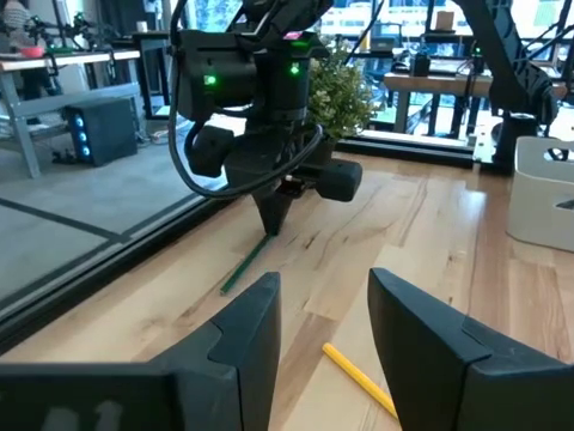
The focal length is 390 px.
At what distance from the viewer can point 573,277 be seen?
39.2cm

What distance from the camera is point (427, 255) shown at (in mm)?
432

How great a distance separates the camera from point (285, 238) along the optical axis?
0.469 metres

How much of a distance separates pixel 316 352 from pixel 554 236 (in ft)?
1.046

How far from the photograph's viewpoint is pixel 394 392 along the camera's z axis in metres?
0.086

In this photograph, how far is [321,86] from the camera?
0.510 m

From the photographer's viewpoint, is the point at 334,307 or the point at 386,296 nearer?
the point at 386,296

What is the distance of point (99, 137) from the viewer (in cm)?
351.7

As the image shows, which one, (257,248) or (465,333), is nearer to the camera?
(465,333)

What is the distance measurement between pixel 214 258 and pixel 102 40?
4.144m

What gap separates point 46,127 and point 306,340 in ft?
13.274

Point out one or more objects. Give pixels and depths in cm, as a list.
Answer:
- teal-green stick (245,263): 41.8 cm

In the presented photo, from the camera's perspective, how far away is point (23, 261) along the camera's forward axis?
214.3cm

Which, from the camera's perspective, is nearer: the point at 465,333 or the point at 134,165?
the point at 465,333

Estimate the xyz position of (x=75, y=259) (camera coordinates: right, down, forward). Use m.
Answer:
(-1.190, 0.246, 2.172)

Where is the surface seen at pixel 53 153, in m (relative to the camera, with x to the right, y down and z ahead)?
(-2.282, -0.601, 3.763)

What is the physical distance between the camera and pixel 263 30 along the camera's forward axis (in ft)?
1.122

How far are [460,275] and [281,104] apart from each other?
25.1 centimetres
